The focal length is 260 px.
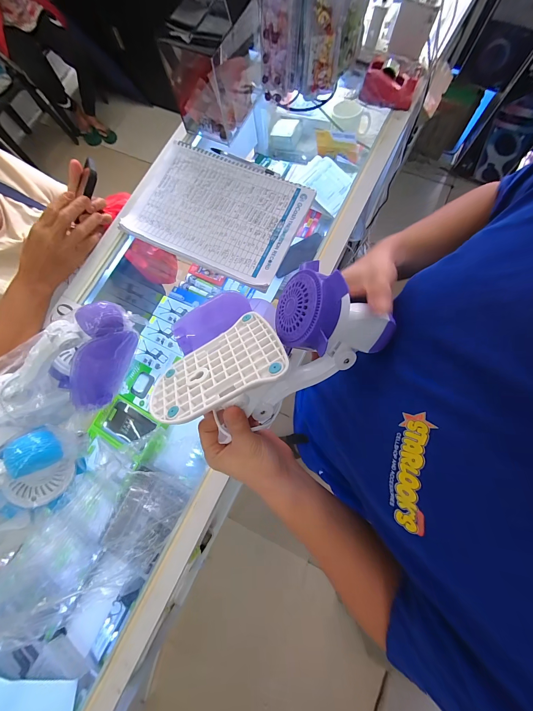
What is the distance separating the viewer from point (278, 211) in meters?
0.466

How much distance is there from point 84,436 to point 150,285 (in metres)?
0.458

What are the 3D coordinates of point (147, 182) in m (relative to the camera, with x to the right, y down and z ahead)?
(-0.227, -0.332, 0.504)

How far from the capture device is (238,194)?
1.568 feet

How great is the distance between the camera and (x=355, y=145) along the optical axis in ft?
2.239

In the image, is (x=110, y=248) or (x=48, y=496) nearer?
(x=48, y=496)

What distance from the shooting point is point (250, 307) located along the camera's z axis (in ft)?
1.379

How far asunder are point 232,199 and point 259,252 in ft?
0.389

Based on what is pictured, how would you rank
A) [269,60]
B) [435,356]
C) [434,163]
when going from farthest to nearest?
1. [434,163]
2. [269,60]
3. [435,356]

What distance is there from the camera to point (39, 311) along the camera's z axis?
1.429ft

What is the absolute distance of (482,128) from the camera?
55.24 inches

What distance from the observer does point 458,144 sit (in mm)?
1567

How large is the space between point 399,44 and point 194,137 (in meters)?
0.402

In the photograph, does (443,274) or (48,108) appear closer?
(443,274)

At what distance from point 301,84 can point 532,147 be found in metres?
1.769

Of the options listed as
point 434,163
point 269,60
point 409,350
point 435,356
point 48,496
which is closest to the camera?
point 435,356

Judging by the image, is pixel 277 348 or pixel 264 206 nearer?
pixel 277 348

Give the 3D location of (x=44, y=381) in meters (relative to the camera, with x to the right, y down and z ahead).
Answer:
(-0.308, 0.037, 0.366)

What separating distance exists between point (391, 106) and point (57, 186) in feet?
2.454

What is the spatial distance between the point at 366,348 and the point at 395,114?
517 mm

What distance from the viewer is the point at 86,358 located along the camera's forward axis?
33.0 centimetres

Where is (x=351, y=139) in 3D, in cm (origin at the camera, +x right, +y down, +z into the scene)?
(21.6, -54.8, 66.7)

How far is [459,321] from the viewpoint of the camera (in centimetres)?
20.6
